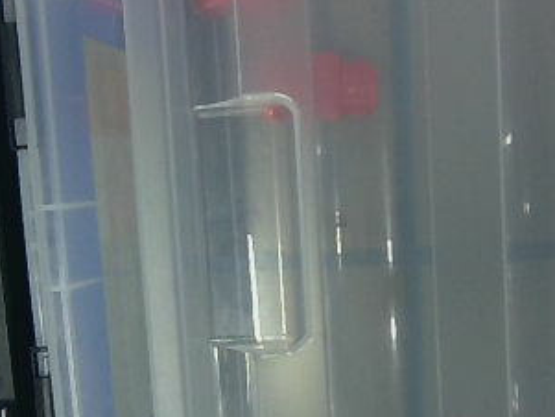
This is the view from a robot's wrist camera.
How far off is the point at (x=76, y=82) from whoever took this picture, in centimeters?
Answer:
30.9 cm
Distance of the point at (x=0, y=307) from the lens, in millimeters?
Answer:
316 mm
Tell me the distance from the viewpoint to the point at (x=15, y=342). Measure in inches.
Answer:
12.5 in
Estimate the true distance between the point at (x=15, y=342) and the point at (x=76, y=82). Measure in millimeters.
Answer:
98 mm
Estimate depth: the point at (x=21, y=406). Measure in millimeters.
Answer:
317 mm
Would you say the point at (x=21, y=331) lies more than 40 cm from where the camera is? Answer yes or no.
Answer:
no
